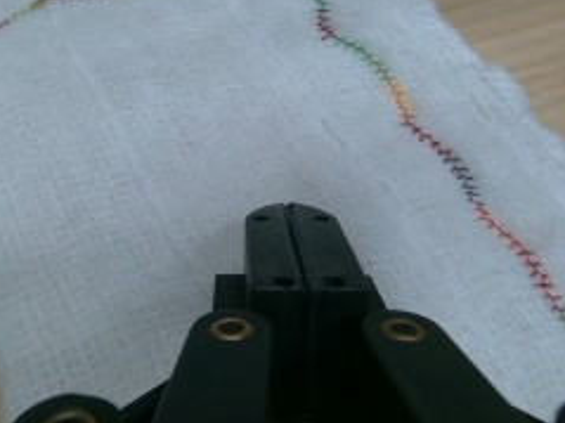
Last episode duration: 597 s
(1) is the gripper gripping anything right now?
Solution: No, the jaws look closed with nothing between them.
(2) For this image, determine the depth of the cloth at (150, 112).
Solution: 0.135 m.
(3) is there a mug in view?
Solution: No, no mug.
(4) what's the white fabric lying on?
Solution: It's lying on a light wooden surface.
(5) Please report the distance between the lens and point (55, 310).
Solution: 0.111 m.
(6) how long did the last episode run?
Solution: The last episode ran for 597 seconds.
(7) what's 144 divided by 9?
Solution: 144 divided by 9 is 16.
